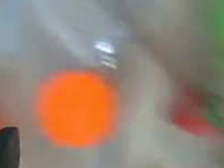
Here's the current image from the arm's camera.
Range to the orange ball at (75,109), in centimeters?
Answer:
22.7 centimeters.
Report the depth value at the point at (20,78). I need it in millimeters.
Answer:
268 millimeters.
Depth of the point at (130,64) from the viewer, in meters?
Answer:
0.256 meters.
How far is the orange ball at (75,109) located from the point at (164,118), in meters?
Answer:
0.069 meters.
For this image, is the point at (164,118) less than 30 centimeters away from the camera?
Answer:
Yep.
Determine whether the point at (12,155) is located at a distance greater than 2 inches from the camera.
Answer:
Yep.
